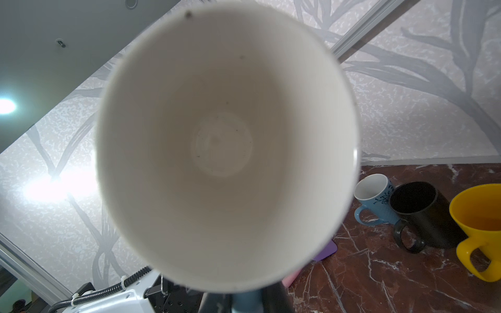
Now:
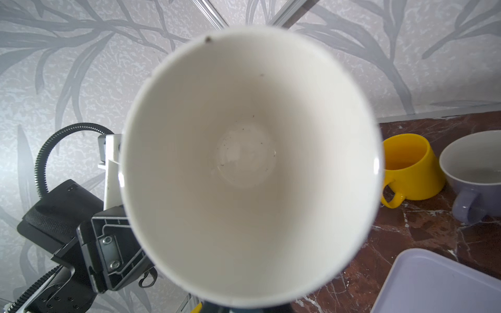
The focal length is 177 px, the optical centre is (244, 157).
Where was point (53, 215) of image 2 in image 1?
moved
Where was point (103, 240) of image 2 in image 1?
hidden
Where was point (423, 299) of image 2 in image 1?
out of view
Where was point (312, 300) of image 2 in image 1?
out of view
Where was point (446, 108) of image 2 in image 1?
out of view
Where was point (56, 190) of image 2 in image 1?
moved
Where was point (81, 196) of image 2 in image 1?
moved
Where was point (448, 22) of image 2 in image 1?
out of view
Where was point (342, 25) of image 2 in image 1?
[398, 60]
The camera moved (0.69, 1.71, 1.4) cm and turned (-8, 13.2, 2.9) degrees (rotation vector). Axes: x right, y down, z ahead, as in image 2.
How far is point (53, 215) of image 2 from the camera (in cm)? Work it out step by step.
Match in image 1: it moved, so can't triangulate
Depth by eye ≈ 19.9 cm
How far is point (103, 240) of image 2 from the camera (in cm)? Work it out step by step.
Match in image 1: hidden, so can't triangulate
Depth by eye ≈ 15.5 cm
